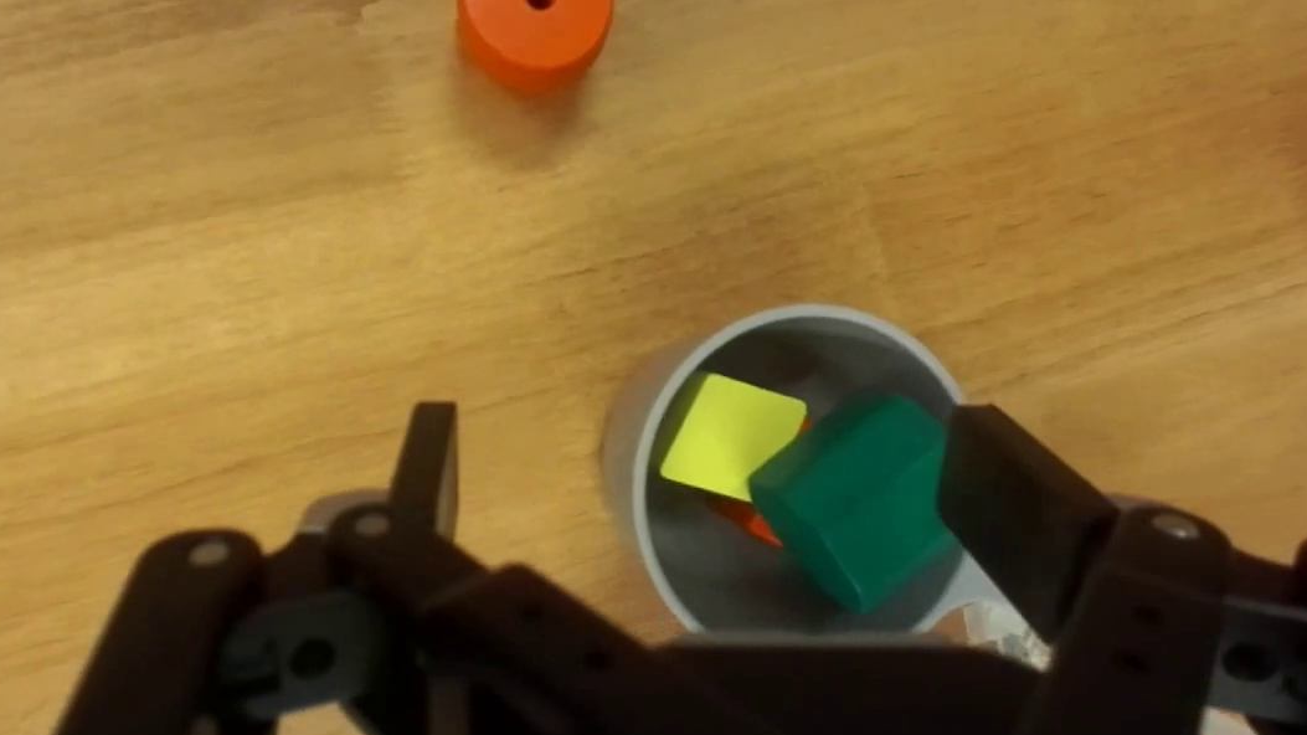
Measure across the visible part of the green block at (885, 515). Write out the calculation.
Real size ≈ 4.1 cm
Opposite edges: (814, 425), (925, 565)
Size in the image = √((925 - 814)² + (565 - 425)²) = 179 px
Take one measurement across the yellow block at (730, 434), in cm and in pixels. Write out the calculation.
Real size ≈ 2.9 cm
Opposite edges: (714, 491), (745, 383)
Size in the image = √((745 - 714)² + (491 - 383)²) = 112 px
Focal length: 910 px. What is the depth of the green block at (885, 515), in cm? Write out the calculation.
Distance = focal length · real size / size in the image = 910 · 4.1 / 179 = 20.8 cm
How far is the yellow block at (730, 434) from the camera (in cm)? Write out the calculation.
Distance = focal length · real size / size in the image = 910 · 2.9 / 112 = 23.6 cm
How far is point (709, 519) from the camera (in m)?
0.264
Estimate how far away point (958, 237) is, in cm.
27.9
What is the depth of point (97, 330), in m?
0.240
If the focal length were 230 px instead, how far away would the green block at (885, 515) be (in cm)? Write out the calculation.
Distance = focal length · real size / size in the image = 230 · 4.1 / 179 = 5.3 cm
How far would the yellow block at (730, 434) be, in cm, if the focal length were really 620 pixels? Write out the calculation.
Distance = focal length · real size / size in the image = 620 · 2.9 / 112 = 16.1 cm
